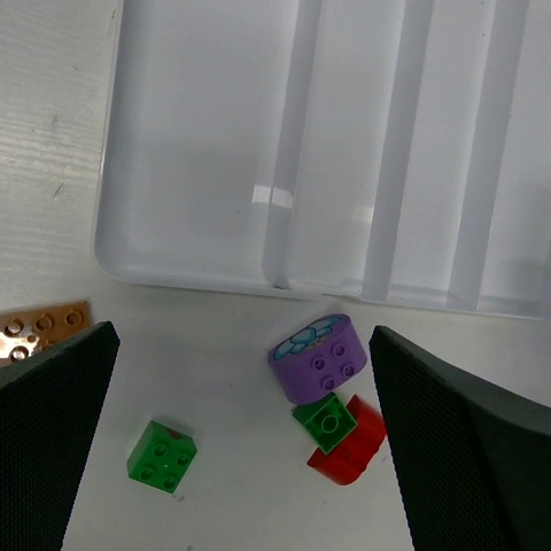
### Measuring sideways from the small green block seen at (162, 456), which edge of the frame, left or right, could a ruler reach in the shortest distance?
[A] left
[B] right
A

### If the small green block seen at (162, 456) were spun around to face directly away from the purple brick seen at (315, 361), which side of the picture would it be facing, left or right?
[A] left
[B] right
A

